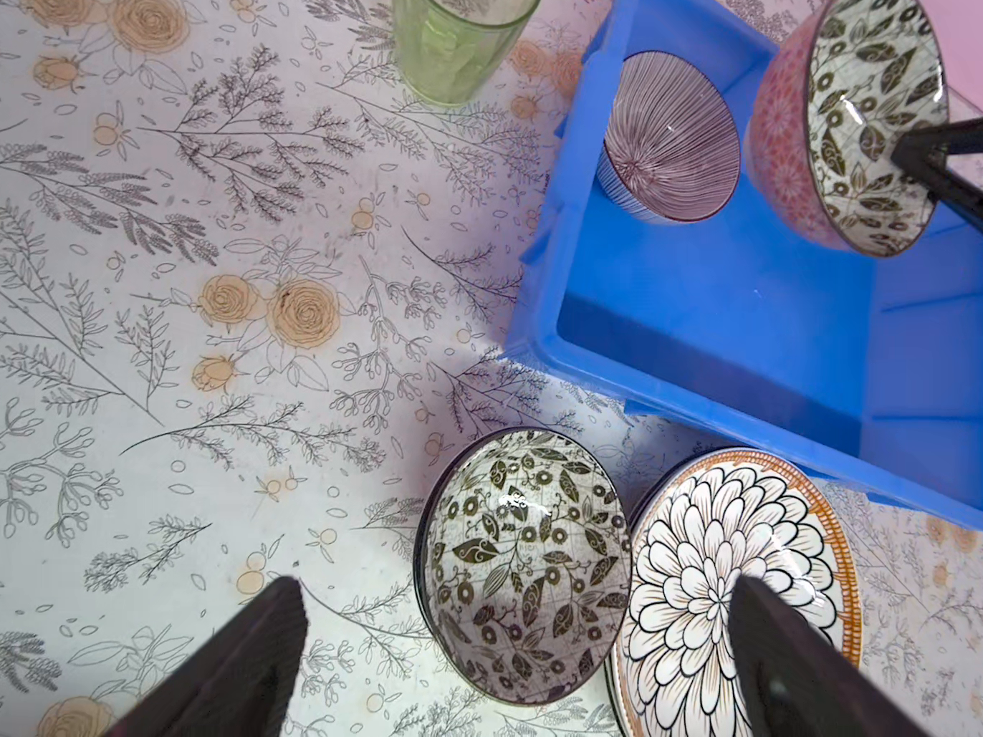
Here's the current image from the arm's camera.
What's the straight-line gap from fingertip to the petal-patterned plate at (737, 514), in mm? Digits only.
314

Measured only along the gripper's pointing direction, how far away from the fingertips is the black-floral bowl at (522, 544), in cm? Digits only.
14.2

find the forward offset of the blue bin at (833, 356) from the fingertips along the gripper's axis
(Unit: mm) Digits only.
306

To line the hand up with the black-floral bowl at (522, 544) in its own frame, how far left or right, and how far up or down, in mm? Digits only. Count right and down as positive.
[5, 148]

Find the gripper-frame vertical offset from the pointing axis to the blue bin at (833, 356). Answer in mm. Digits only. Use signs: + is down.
123

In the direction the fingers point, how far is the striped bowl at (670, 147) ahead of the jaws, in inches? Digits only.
12.6

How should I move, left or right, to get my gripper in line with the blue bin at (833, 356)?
right

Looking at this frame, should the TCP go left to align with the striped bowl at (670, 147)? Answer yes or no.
no

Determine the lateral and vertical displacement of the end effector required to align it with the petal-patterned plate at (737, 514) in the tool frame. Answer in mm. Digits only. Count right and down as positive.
[163, 184]

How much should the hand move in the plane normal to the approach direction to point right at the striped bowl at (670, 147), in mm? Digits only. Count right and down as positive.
[120, -40]

